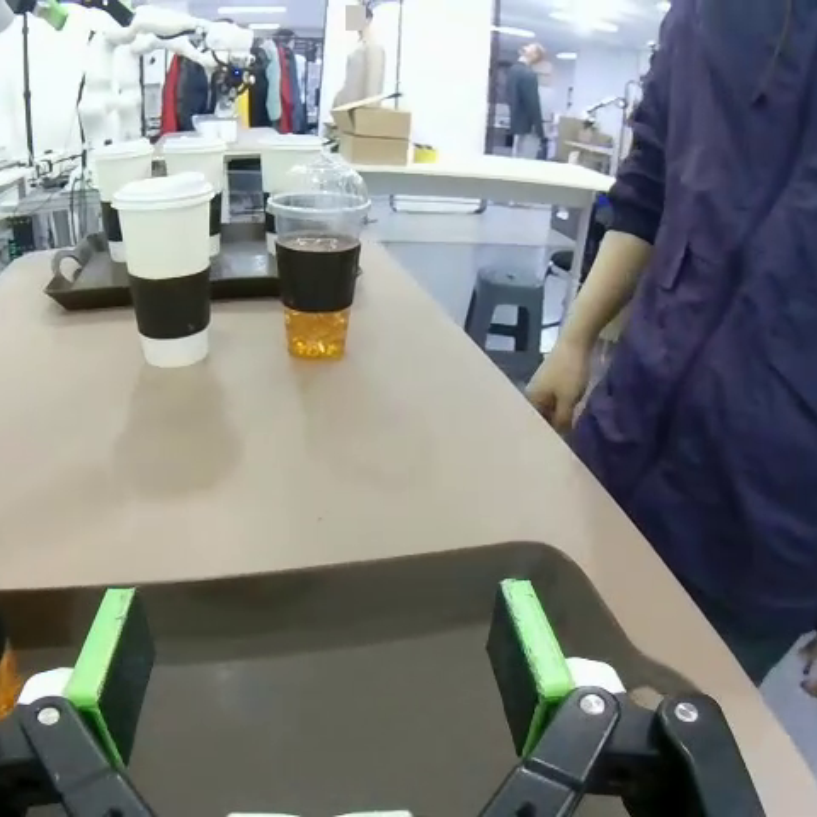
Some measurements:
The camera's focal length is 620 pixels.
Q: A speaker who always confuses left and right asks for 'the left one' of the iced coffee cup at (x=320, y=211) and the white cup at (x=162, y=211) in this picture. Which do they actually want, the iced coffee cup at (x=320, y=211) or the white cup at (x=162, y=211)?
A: The iced coffee cup.
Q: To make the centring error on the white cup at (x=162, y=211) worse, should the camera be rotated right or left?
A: Right.
